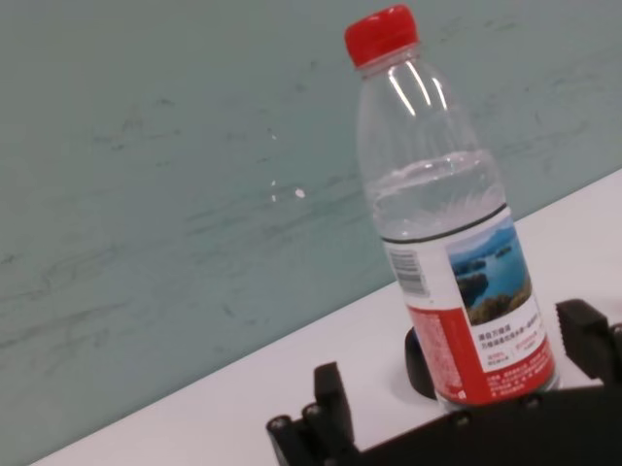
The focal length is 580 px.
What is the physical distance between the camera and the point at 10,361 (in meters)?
0.475

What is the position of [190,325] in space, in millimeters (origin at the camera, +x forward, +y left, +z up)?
(530, 116, -74)

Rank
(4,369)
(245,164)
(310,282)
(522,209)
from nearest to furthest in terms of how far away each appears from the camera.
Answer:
(4,369) < (245,164) < (310,282) < (522,209)

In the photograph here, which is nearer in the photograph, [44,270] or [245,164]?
[44,270]

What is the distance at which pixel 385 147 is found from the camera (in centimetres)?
27.3

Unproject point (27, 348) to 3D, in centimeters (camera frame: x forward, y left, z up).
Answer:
(47.9, 23.6, -8.5)

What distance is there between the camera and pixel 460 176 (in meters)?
0.260

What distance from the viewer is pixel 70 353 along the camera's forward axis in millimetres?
493

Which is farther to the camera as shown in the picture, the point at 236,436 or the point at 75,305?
the point at 75,305

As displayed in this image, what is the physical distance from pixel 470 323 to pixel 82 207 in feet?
1.139

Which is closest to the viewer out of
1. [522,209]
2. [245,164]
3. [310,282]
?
[245,164]

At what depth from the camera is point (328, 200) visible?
0.574 metres

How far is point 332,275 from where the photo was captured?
0.583 metres

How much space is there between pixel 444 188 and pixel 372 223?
0.336m

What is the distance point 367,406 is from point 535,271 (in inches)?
8.60

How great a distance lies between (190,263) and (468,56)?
363mm

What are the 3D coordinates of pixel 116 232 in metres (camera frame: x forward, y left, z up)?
(0.497, 0.171, 0.010)

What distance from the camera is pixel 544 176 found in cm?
67.9

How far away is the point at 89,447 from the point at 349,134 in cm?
36.2

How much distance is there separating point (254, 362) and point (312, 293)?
9.0cm

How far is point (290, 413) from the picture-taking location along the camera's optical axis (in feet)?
1.390

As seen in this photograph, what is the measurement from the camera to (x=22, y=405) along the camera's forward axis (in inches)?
18.97

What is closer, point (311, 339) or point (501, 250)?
point (501, 250)
